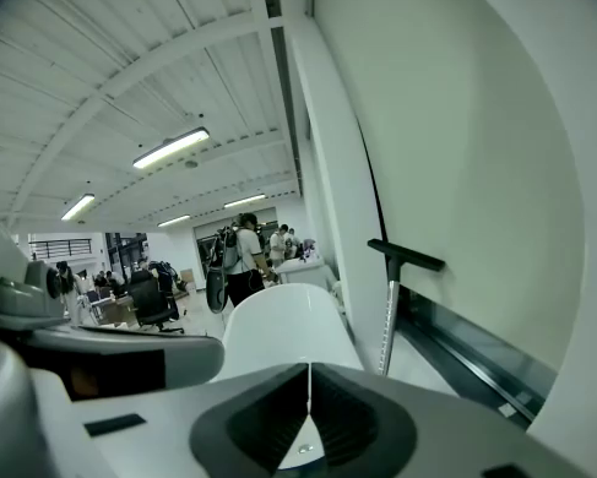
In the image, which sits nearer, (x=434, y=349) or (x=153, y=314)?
(x=434, y=349)

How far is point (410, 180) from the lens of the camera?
54.0 cm

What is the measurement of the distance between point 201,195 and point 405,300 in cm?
526.3

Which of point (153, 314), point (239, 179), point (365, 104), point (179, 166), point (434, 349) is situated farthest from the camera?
point (239, 179)

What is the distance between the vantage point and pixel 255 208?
205.11 inches

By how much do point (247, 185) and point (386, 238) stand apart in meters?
4.436

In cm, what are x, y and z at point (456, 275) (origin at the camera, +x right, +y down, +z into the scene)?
(40.5, 8.0, 37.5)

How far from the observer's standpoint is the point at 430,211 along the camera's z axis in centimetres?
46.1

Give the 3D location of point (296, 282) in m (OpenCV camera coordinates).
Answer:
(-0.028, 0.441, 1.842)

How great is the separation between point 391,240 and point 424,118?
1.617 ft

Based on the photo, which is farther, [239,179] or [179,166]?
[239,179]

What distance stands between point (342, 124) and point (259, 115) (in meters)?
2.144

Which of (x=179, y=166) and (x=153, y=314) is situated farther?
(x=179, y=166)

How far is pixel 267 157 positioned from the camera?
3.660m

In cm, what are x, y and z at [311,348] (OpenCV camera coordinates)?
(8.4, 73.9, 111.0)

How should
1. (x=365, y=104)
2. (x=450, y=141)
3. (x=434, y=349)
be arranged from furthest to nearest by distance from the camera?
(x=365, y=104)
(x=434, y=349)
(x=450, y=141)

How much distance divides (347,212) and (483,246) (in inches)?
23.13

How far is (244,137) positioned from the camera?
289.4 centimetres

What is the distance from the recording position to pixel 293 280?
1.846 meters

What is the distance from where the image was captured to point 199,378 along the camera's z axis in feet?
0.280

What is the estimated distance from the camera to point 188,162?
101.48 inches

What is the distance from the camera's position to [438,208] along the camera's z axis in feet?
1.401

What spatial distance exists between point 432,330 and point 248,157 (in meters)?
3.790
